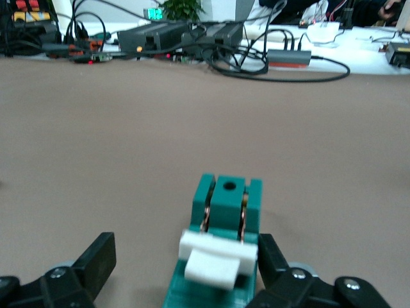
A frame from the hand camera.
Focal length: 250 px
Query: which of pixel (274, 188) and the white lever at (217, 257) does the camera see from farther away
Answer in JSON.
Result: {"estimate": "pixel (274, 188)"}
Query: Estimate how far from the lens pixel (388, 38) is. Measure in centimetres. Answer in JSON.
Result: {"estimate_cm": 79.6}
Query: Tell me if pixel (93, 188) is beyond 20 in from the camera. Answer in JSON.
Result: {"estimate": false}
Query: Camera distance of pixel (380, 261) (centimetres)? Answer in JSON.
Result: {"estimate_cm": 16.6}
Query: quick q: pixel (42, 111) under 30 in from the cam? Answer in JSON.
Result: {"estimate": true}
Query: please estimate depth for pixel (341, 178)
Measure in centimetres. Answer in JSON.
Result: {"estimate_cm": 23.5}
